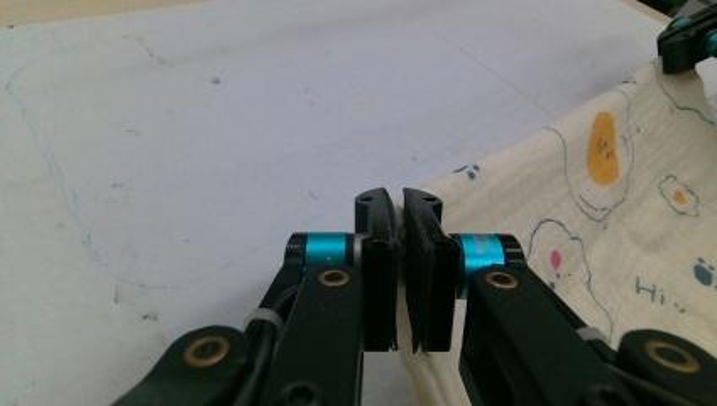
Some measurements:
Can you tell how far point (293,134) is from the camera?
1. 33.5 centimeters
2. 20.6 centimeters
2.
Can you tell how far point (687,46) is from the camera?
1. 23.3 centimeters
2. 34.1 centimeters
1.
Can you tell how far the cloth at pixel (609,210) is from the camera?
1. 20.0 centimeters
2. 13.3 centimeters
1.
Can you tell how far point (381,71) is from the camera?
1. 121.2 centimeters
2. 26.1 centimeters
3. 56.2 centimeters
2.
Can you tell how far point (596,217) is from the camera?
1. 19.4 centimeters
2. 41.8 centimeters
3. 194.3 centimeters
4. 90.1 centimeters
1.
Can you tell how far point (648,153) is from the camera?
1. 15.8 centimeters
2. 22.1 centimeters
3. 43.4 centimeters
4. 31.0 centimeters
2.
